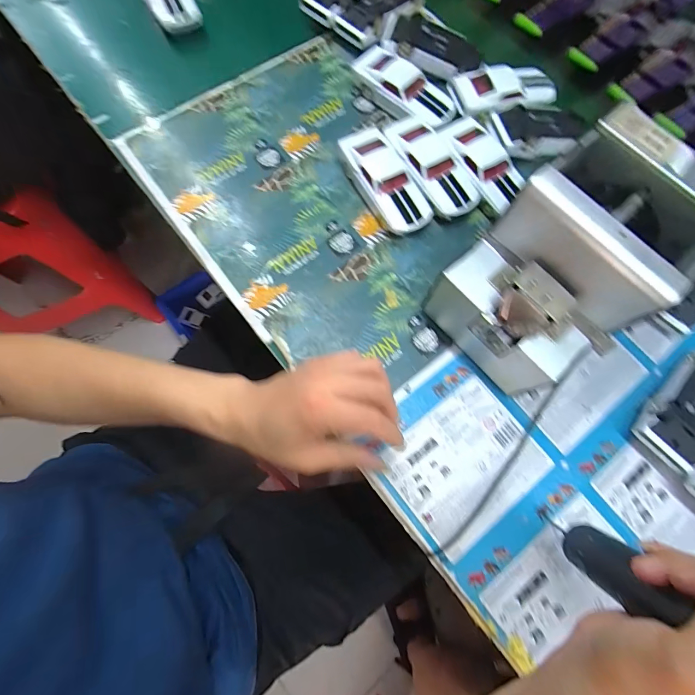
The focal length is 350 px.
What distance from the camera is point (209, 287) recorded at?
1.098m

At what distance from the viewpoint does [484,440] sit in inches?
13.16

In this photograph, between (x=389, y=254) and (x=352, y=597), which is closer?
(x=389, y=254)

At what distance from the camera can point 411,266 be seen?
381 millimetres

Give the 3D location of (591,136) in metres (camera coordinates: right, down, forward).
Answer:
(0.179, -0.155, 0.259)

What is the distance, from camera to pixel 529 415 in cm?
34.3

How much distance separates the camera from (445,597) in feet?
2.737

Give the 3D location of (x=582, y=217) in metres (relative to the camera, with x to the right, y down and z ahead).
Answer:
(0.159, -0.088, 0.239)

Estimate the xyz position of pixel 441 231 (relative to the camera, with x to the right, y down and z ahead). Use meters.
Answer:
(0.106, -0.131, 0.400)

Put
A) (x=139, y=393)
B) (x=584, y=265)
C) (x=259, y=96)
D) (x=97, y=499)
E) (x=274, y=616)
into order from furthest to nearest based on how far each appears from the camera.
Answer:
(x=259, y=96) → (x=274, y=616) → (x=97, y=499) → (x=139, y=393) → (x=584, y=265)

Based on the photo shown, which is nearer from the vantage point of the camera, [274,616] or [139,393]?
[139,393]

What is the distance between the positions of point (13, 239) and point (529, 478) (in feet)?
3.057

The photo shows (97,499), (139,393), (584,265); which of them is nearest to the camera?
(584,265)

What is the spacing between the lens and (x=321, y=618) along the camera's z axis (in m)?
0.419

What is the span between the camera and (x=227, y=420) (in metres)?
0.281

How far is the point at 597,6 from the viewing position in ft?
1.544

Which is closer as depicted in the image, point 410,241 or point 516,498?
point 516,498

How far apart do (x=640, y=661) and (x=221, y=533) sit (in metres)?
0.388

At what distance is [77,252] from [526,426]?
949 mm

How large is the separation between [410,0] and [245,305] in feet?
1.454

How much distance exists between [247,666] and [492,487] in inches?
12.48

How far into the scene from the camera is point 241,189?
40.2 cm

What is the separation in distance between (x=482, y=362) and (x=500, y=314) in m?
0.069
